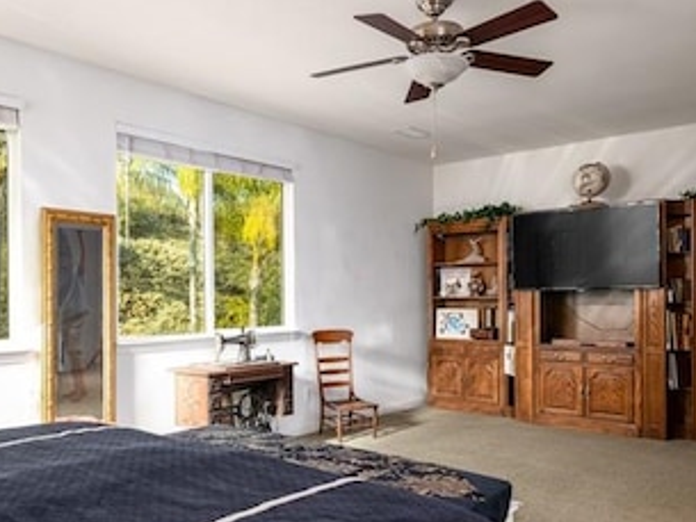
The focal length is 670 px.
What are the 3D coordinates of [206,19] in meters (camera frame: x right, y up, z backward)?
(-0.75, 1.26, -3.51)

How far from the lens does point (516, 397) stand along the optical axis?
21.0 feet

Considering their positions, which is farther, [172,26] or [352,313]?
[352,313]

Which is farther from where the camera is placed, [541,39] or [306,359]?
[306,359]

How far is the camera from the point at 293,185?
5.69 m

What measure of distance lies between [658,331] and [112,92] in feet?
15.3

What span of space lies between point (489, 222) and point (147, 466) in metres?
5.39

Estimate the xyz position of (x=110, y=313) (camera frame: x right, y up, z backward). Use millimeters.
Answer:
(-1483, -329, -3999)

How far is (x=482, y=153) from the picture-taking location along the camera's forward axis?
7.05m

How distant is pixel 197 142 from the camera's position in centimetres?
483

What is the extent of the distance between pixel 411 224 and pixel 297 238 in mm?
1797

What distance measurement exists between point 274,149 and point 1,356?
2785mm

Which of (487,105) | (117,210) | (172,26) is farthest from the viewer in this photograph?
(487,105)

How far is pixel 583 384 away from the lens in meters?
6.05

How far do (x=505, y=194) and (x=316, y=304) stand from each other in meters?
2.48

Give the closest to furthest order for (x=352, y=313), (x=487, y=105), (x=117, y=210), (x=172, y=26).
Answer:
(x=172, y=26)
(x=117, y=210)
(x=487, y=105)
(x=352, y=313)

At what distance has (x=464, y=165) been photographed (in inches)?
291

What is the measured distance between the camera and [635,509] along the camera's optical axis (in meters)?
3.80

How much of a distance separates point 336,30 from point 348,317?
10.1 ft

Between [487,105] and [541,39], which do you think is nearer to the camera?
[541,39]

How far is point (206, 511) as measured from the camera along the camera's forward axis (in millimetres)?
1522

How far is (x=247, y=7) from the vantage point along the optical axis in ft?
11.1

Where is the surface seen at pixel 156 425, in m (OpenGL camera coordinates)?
(-1.33, -1.13, -4.41)
